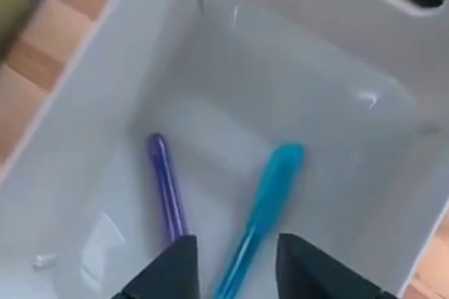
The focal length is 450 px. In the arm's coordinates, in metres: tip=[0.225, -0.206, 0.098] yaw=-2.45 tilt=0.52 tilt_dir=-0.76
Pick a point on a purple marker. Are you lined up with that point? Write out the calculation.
Purple marker: pixel (162, 189)
Where the gripper would land: (237, 248)
Error right in the picture ≈ -0.036 m
Error up in the picture ≈ 0.027 m
Picture right, in the arm's axes = (cos(yaw), sin(yaw)) = (cos(-2.45), sin(-2.45)) = (-0.770, -0.638)
Picture up, in the arm's axes = (-sin(yaw), cos(yaw)) = (0.638, -0.770)
Move = error right × picture right + error up × picture up = -0.036 × (-0.770, -0.638) + 0.027 × (0.638, -0.770) = (0.045, 0.002) m
New position = tip + move = (0.225, -0.206) + (0.045, 0.002) = (0.270, -0.204) m
Distance to move = √(0.045² + 0.002²) = 0.045 m
Lined up (within 0.02 m)? 0.045 ≥ 0.02, so no
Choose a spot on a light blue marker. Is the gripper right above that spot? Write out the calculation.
Light blue marker: pixel (258, 225)
Where the gripper would land: (237, 248)
Error right in the picture ≈ 0.010 m
Error up in the picture ≈ 0.011 m
Picture right, in the arm's axes = (cos(yaw), sin(yaw)) = (cos(-2.45), sin(-2.45)) = (-0.770, -0.638)
Picture up, in the arm's axes = (-sin(yaw), cos(yaw)) = (0.638, -0.770)
Move = error right × picture right + error up × picture up = 0.010 × (-0.770, -0.638) + 0.011 × (0.638, -0.770) = (-0.001, -0.015) m
New position = tip + move = (0.225, -0.206) + (-0.001, -0.015) = (0.224, -0.221) m
Distance to move = √((-0.001)² + (-0.015)²) = 0.015 m
Lined up (within 0.02 m)? 0.015 < 0.02, so yes
